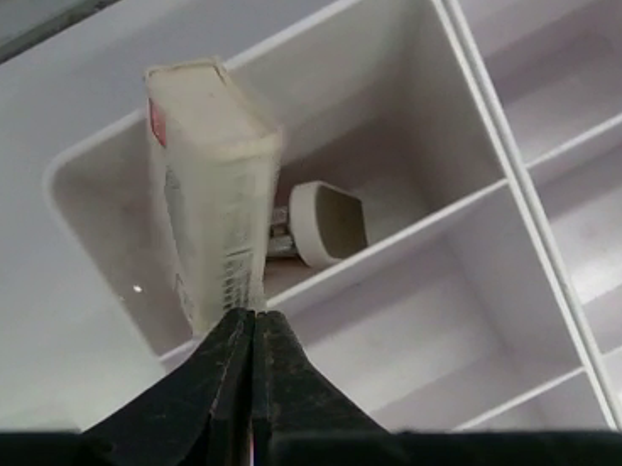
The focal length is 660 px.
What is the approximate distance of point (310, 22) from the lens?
13.9cm

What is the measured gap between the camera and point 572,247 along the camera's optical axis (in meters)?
0.255

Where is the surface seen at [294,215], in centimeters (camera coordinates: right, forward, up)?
(-0.5, 20.0, 0.5)

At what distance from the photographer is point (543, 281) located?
0.538 ft

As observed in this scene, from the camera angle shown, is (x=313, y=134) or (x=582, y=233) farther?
(x=582, y=233)

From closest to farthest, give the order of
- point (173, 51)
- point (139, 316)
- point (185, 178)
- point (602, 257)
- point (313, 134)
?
point (185, 178) < point (139, 316) < point (313, 134) < point (602, 257) < point (173, 51)

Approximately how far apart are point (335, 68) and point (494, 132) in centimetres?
4.2

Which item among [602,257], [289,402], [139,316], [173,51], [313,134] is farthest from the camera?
[173,51]

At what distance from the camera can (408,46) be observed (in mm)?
164

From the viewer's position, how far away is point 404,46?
0.164 m

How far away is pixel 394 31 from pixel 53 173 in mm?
84

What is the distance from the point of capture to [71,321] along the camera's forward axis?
271 mm

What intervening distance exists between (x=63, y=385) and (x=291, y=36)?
194 mm

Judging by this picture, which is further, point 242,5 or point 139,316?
point 242,5

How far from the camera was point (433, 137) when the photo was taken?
197 millimetres

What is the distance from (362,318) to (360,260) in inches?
4.26

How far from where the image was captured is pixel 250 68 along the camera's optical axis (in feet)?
0.470

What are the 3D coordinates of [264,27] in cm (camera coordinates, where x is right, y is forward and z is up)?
(-2.0, 27.9, 8.6)

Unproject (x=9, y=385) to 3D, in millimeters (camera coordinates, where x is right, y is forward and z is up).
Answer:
(-127, 270, -64)

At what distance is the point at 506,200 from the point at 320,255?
0.061 m

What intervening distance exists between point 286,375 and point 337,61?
0.287 feet

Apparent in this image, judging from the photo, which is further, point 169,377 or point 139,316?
point 139,316

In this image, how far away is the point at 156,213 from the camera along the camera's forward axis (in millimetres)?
172
